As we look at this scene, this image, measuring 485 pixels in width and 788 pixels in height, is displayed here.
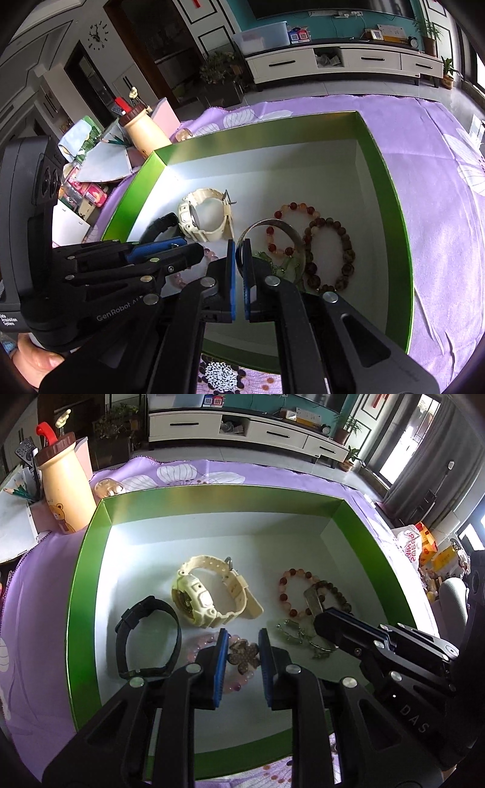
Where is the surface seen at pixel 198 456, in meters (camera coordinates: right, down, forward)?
(-0.347, -1.015, 1.175)

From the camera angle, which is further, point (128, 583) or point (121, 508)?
point (128, 583)

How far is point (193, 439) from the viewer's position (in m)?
1.196

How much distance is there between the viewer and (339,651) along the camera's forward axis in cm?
17.1

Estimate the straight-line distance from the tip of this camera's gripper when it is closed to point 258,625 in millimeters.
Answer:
42

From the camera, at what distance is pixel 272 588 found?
192 mm

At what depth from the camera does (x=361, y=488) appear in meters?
1.704

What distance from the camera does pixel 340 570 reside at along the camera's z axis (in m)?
0.226

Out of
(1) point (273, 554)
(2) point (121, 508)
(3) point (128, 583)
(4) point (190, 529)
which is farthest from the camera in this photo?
(1) point (273, 554)

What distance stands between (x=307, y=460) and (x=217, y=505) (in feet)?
6.620

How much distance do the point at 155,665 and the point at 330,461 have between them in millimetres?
2410

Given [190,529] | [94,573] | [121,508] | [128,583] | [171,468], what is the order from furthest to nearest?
[171,468], [190,529], [128,583], [121,508], [94,573]

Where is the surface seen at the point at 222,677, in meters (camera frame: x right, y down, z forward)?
(-0.010, 0.044, 0.083)

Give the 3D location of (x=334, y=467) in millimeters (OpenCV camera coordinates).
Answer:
(1102, -1421, 1699)

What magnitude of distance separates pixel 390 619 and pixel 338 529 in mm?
132

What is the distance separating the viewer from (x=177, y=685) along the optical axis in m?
0.067

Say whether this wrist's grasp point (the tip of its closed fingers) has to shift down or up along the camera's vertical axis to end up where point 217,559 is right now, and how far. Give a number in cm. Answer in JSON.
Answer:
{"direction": "up", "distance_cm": 6.0}

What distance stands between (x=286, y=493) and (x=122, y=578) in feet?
0.626

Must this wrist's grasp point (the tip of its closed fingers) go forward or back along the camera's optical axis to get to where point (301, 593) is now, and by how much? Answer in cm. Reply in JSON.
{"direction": "forward", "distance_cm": 6.7}

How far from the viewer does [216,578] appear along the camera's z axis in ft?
0.606

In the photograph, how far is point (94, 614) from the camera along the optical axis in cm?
10.6

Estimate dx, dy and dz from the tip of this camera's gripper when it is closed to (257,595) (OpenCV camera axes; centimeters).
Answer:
(1.5, -2.5, 5.4)

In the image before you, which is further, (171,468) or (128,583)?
(171,468)

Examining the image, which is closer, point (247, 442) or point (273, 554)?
point (273, 554)

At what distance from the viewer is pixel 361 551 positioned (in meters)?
0.187

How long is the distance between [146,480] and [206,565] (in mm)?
220
